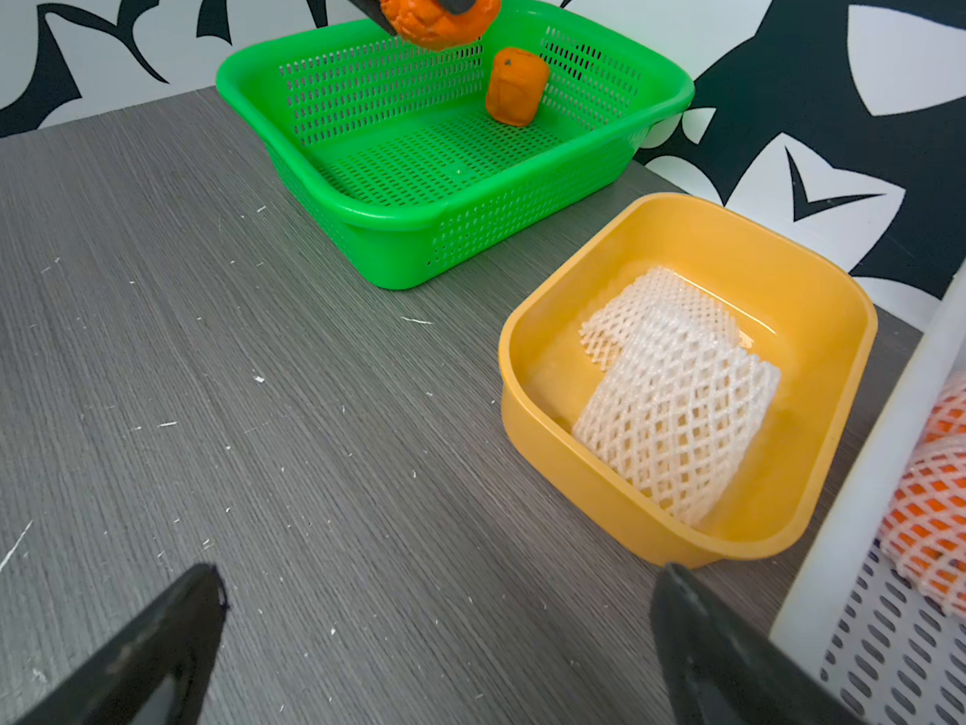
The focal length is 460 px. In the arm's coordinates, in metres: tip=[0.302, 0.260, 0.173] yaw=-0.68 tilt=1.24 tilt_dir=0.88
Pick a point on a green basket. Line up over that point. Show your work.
Green basket: pixel (452, 238)
Spot straight below the gripper: (426, 705)
Offset right in the picture ≈ 0.006 m
Offset up in the picture ≈ 0.240 m
Picture right, in the arm's axes = (cos(yaw), sin(yaw)) = (cos(-0.68), sin(-0.68)) = (0.778, -0.629)
Picture up, in the arm's axes = (-sin(yaw), cos(yaw)) = (0.629, 0.778)
Move = offset right * picture right + offset up * picture up = 0.006 * (0.778, -0.629) + 0.240 * (0.629, 0.778) = (0.156, 0.183) m
Goal = tip + move = (0.302, 0.260) + (0.156, 0.183) = (0.458, 0.443) m
Length of the move = sqrt(0.156^2 + 0.183^2) = 0.240 m
Lined up to begin with (within 0.02 m)? 0.240 >= 0.02, so no
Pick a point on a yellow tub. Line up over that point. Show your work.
Yellow tub: pixel (531, 425)
Spot straight below the gripper: (426, 705)
Offset right in the picture ≈ 0.048 m
Offset up in the picture ≈ 0.100 m
Picture right, in the arm's axes = (cos(yaw), sin(yaw)) = (cos(-0.68), sin(-0.68)) = (0.778, -0.629)
Picture up, in the arm's axes = (-sin(yaw), cos(yaw)) = (0.629, 0.778)
Move = offset right * picture right + offset up * picture up = 0.048 * (0.778, -0.629) + 0.100 * (0.629, 0.778) = (0.100, 0.048) m
Goal = tip + move = (0.302, 0.260) + (0.100, 0.048) = (0.402, 0.308) m
Length of the move = sqrt(0.100^2 + 0.048^2) = 0.111 m
Lined up to begin with (within 0.02 m)? 0.111 >= 0.02, so no
